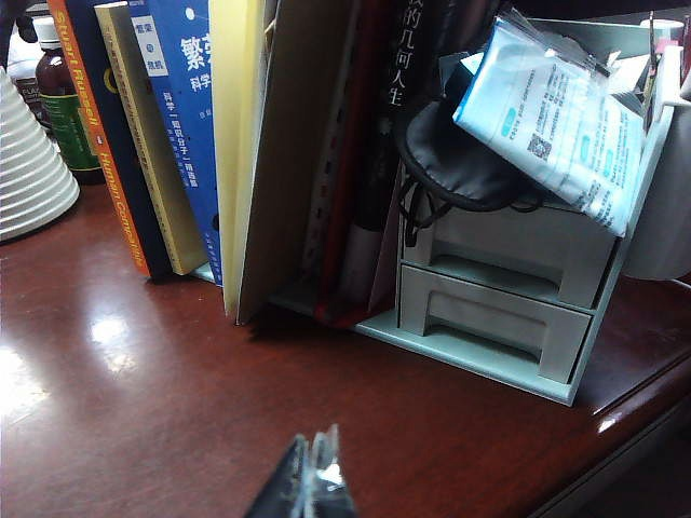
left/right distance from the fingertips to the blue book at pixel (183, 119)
left by 4.4 inches
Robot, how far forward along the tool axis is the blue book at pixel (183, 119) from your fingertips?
roughly 10.6 inches
